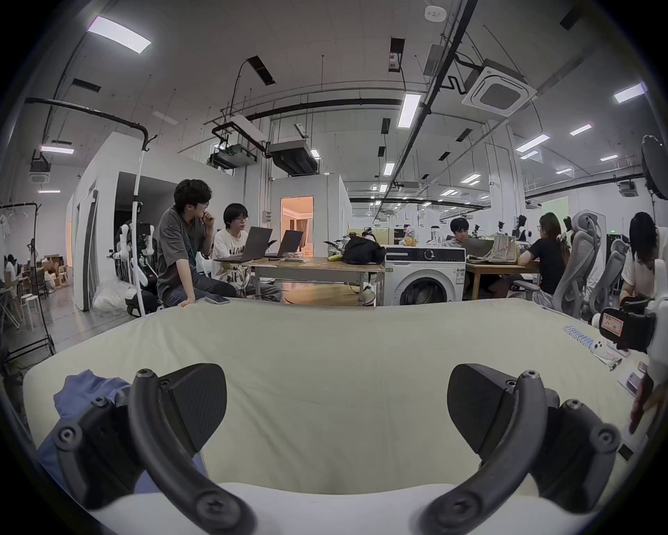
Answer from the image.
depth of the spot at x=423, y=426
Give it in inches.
9.4

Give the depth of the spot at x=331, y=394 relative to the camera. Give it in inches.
13.6

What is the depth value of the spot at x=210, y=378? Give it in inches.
3.0

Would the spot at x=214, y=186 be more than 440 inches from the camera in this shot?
no

